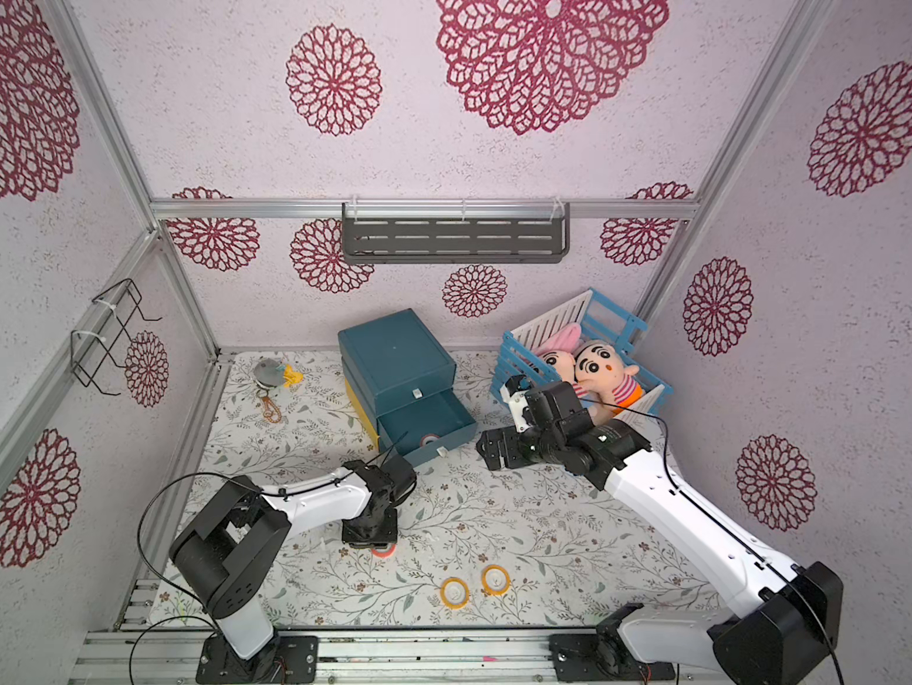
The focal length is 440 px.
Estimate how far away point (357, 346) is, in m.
0.94
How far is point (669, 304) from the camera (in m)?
1.11
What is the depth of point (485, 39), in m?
0.74
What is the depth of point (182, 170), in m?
0.90
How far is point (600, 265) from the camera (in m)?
1.10
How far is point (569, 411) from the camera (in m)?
0.59
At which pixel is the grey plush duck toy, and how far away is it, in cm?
(267, 372), 110.9 cm
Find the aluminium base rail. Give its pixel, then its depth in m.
(350, 660), 0.768 m
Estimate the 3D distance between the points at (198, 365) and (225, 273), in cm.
30.1
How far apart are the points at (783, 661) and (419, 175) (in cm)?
92.4
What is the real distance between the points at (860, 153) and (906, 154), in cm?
6.7
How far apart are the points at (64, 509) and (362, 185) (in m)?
0.83
